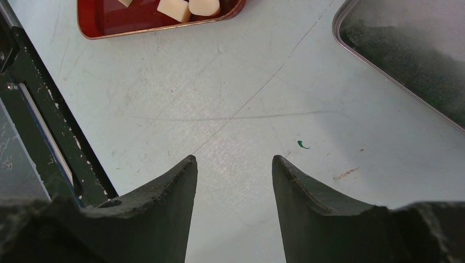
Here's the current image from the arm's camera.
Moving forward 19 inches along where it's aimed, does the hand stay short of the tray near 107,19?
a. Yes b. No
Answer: b. No
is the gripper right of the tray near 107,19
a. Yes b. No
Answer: a. Yes
